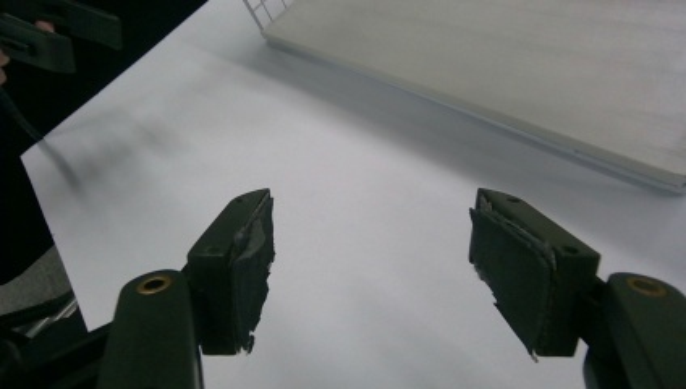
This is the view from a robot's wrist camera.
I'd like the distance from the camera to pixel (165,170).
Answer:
0.346 m
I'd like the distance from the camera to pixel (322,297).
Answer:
0.224 m
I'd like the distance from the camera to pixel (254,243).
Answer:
0.084 m
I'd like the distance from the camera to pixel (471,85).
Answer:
0.254 m
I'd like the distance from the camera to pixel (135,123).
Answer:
0.415 m
